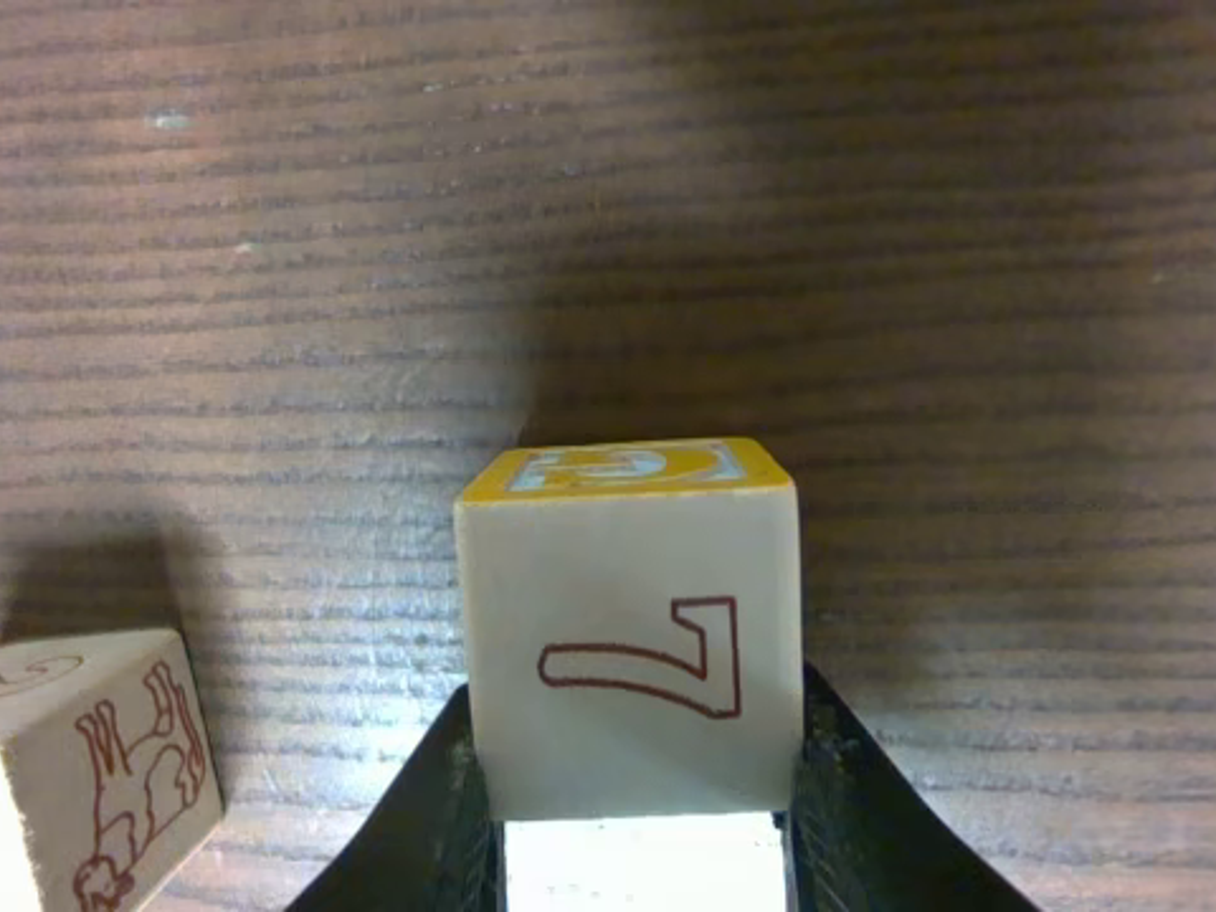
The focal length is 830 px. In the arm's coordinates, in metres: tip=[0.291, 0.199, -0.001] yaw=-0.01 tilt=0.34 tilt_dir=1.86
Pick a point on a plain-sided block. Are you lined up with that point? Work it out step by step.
Plain-sided block: pixel (629, 540)
Spot straight below the gripper: (616, 754)
Gap right in the picture ≈ 0.003 m
Gap up in the picture ≈ 0.029 m
Picture right, in the arm's axes = (cos(yaw), sin(yaw)) = (cos(-0.01), sin(-0.01)) = (1.000, -0.010)
Picture up, in the arm's axes = (-sin(yaw), cos(yaw)) = (0.010, 1.000)
Move = gap right × picture right + gap up × picture up = 0.003 × (1.000, -0.010) + 0.029 × (0.010, 1.000) = (0.003, 0.029) m
Goal = tip + move = (0.291, 0.199) + (0.003, 0.029) = (0.294, 0.228) m
Distance to move = √(0.003² + 0.029²) = 0.029 m
Lined up (within 0.02 m)? 0.029 ≥ 0.02, so no
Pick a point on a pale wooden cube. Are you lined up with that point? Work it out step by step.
Pale wooden cube: pixel (21, 794)
Spot straight below the gripper: (616, 754)
Gap right in the picture ≈ -0.059 m
Gap up in the picture ≈ 0.001 m
Picture right, in the arm's axes = (cos(yaw), sin(yaw)) = (cos(-0.01), sin(-0.01)) = (1.000, -0.010)
Picture up, in the arm's axes = (-sin(yaw), cos(yaw)) = (0.010, 1.000)
Move = gap right × picture right + gap up × picture up = -0.059 × (1.000, -0.010) + 0.001 × (0.010, 1.000) = (-0.059, 0.002) m
Goal = tip + move = (0.291, 0.199) + (-0.059, 0.002) = (0.232, 0.201) m
Distance to move = √((-0.059)² + 0.002²) = 0.059 m
Lined up (within 0.02 m)? 0.059 ≥ 0.02, so no
